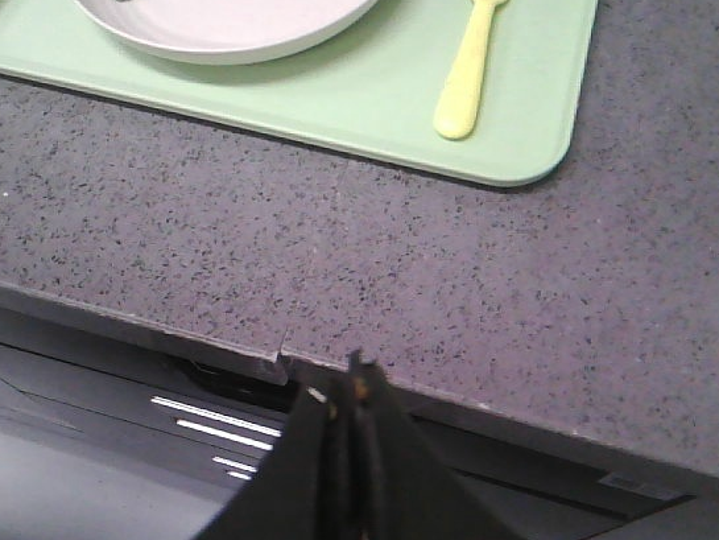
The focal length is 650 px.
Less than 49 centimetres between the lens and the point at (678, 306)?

Yes

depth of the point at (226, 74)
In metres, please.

Close to 0.385 metres.

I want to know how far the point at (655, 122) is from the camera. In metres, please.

0.363 metres from the camera.

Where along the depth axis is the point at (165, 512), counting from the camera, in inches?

43.7 inches.

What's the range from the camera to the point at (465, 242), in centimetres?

Maybe 33.1 centimetres.

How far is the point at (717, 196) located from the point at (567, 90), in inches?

It's about 3.7 inches.

